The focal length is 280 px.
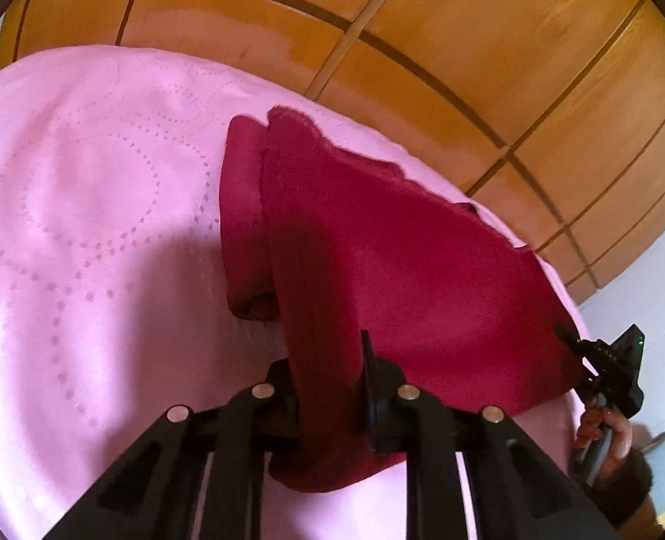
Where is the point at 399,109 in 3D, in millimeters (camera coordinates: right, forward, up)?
(111, 400, 267)

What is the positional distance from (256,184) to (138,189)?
0.076 meters

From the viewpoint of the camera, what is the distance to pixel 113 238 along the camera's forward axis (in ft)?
0.346

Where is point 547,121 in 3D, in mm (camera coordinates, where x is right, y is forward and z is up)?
(435, 376, 299)

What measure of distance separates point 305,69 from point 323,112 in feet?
0.305

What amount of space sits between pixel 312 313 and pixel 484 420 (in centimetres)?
6.8

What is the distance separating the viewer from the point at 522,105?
0.361 metres

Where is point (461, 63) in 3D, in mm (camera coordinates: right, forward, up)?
(205, 317, 328)

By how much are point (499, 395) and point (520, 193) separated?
0.552 meters

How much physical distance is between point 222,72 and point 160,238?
282mm

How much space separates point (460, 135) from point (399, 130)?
12.1 cm

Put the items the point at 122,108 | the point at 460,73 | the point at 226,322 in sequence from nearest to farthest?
the point at 226,322, the point at 122,108, the point at 460,73

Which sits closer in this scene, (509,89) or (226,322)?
(226,322)

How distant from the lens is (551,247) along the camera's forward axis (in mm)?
692

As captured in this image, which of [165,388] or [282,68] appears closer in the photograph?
[165,388]

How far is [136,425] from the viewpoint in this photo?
0.238 feet

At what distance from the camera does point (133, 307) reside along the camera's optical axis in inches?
3.82

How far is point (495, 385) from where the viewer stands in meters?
0.185

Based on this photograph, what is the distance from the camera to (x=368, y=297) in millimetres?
162

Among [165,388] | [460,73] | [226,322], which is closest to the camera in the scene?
[165,388]

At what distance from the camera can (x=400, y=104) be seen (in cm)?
39.3

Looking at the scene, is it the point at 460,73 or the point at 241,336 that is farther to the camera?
the point at 460,73

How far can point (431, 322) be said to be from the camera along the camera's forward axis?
17.9 cm
